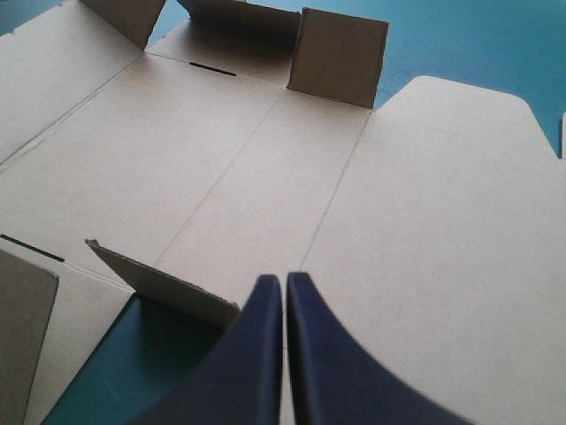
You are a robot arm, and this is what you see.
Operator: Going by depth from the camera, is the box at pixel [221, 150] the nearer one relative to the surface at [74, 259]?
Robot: No.
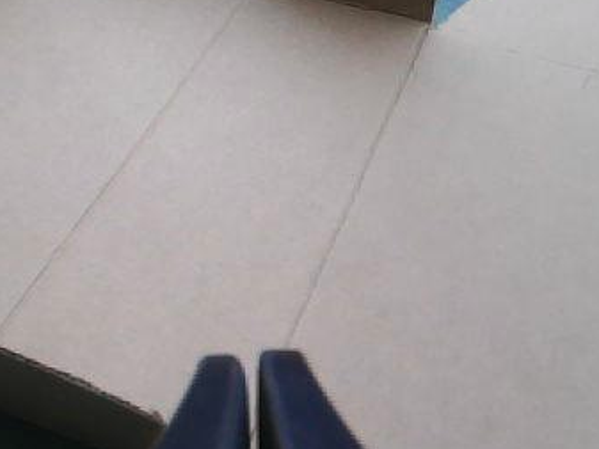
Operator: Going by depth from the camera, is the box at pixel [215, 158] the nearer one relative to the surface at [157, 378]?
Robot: No.
